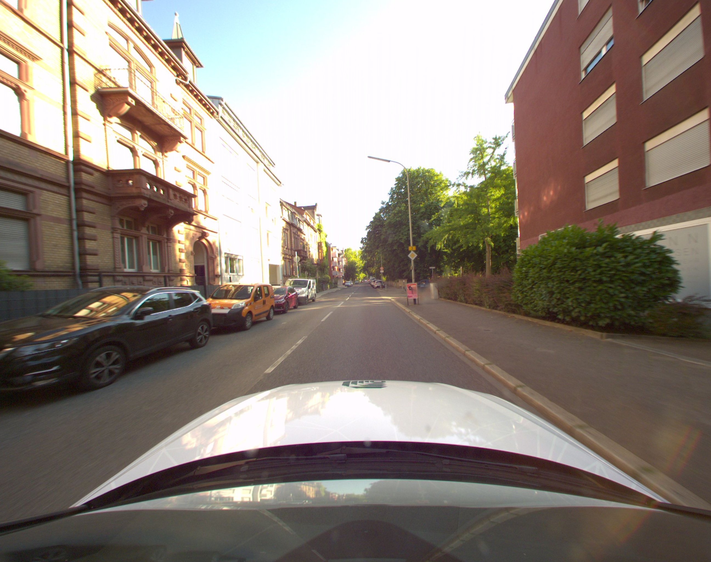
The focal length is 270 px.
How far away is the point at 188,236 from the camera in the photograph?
1532cm

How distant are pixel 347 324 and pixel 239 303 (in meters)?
3.87

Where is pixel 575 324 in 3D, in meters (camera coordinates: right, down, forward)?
(5.66, 1.16, 7.00)

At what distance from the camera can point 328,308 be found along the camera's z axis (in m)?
15.2

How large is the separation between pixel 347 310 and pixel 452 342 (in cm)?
826

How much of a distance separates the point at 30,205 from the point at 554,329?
15.4m

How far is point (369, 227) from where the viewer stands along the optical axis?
42699 millimetres

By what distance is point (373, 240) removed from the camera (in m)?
42.7

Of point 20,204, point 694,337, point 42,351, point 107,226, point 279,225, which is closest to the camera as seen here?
point 42,351

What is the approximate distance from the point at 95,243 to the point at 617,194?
63.8 ft

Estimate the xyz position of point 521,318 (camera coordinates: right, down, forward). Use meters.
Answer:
(5.07, 1.22, 8.40)

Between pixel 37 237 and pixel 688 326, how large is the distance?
17.0 meters

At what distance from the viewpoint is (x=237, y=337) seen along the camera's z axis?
813 centimetres

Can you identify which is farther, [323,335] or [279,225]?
[279,225]

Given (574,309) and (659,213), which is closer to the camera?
(574,309)

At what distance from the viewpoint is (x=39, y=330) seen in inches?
159

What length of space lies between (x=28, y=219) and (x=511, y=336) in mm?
14087

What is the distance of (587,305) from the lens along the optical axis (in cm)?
581

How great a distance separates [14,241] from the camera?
7.83m

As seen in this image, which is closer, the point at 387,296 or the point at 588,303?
the point at 588,303

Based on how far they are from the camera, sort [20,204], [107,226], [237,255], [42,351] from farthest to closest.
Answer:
[237,255], [107,226], [20,204], [42,351]

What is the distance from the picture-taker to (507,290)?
9.00 m

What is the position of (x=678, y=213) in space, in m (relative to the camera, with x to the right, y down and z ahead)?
(9.12, -1.86, 7.64)
